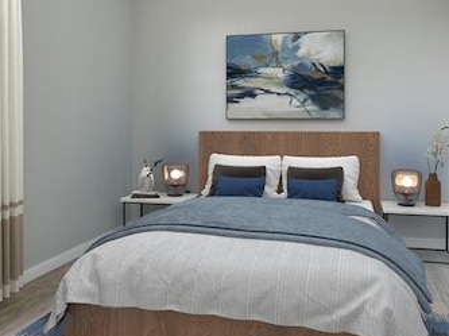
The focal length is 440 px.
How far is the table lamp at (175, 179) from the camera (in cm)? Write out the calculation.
Edge pixels: (175, 163), (175, 196)
Physical size ≈ 33.1 cm
Size in the image = 196 − 163 = 33 px
Distance from the camera = focal length × physical size ÷ size in the image = 440 × 33.1 ÷ 33 = 441.3 cm
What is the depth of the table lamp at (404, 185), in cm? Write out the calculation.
Edge pixels: (406, 169), (406, 206)
Physical size ≈ 33.9 cm
Size in the image = 206 − 169 = 37 px
Distance from the camera = focal length × physical size ÷ size in the image = 440 × 33.9 ÷ 37 = 403.1 cm
